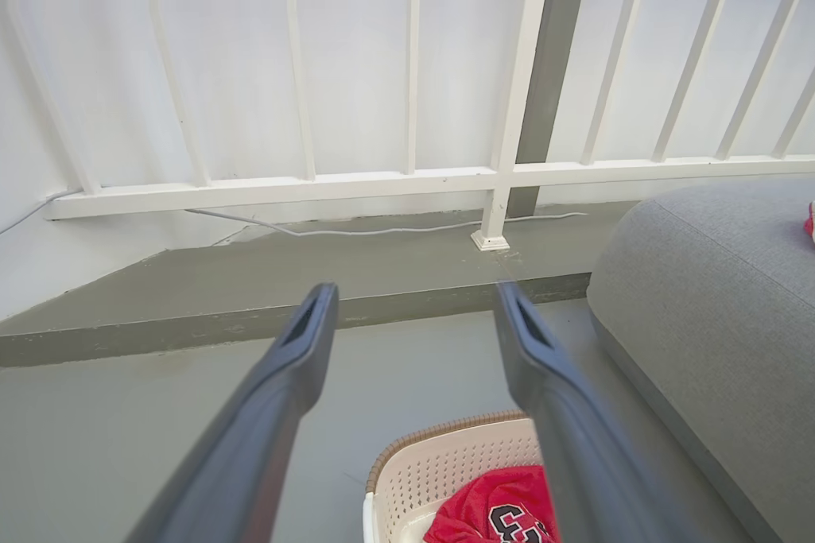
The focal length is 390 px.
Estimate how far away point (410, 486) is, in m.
0.48
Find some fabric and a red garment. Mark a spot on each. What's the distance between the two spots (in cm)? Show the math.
Fabric: at (761, 332), depth: about 40.5 cm
Red garment: at (492, 533), depth: about 44.7 cm
Offset in the image plane: about 37.2 cm
Depth offset = 44.7 - 40.5 = 4.2 cm
Straight-line distance = sqrt(offset in the image plane^2 + depth offset^2) = sqrt(37.2^2 + 4.2^2) = 37.4 cm
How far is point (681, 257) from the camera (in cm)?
50.2
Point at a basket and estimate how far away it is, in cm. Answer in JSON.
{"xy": [443, 455], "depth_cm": 47.1}
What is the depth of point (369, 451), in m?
0.58
